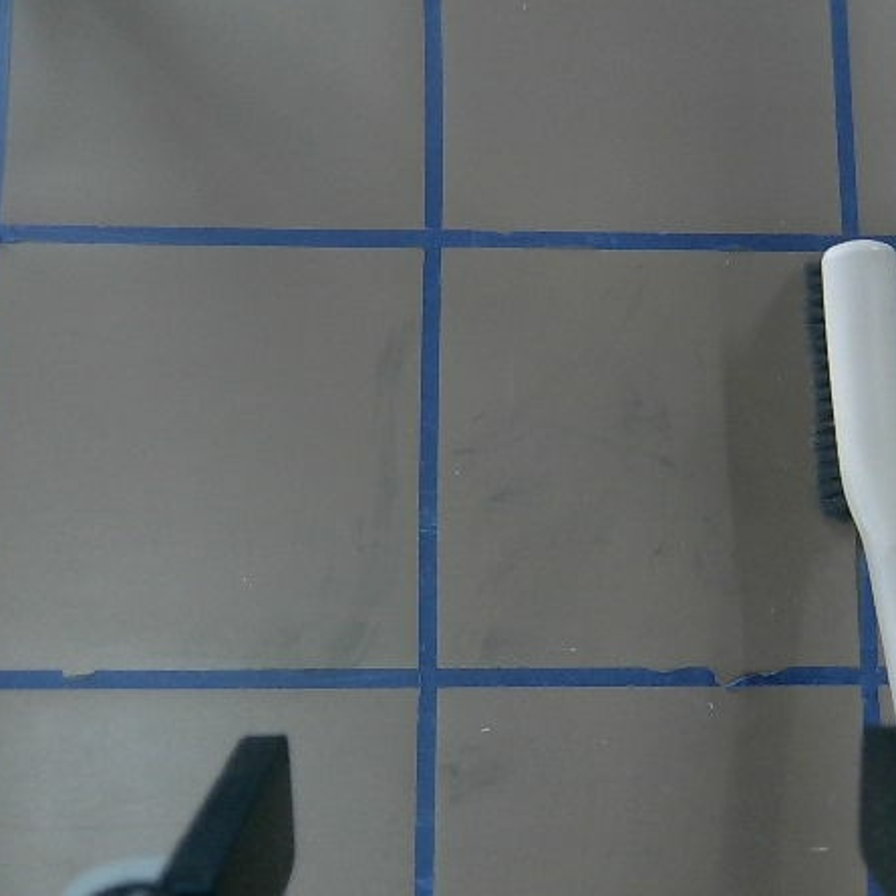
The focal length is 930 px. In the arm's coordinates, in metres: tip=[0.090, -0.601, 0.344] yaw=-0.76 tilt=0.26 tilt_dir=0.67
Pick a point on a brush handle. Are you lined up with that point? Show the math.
Brush handle: pixel (862, 272)
Where the gripper would land: (505, 629)
Offset right in the image ≈ 0.183 m
Offset up in the image ≈ 0.177 m
Image right, in the arm's axes = (cos(yaw), sin(yaw)) = (cos(-0.76), sin(-0.76)) = (0.725, -0.689)
Image up, in the arm's axes = (-sin(yaw), cos(yaw)) = (0.689, 0.725)
Move = offset right * image right + offset up * image up = 0.183 * (0.725, -0.689) + 0.177 * (0.689, 0.725) = (0.255, 0.002) m
Goal = tip + move = (0.090, -0.601) + (0.255, 0.002) = (0.345, -0.599) m
Length of the move = sqrt(0.255^2 + 0.002^2) = 0.255 m
Lined up (within 0.02 m)? 0.255 >= 0.02, so no
